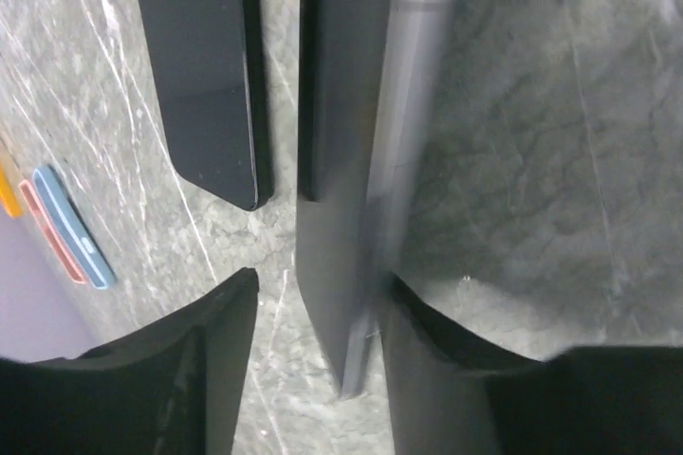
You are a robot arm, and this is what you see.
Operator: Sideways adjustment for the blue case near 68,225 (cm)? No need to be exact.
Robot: 28 cm left.
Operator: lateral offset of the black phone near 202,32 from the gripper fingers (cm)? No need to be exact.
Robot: 5 cm left.
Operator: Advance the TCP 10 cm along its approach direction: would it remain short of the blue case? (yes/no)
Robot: Yes.
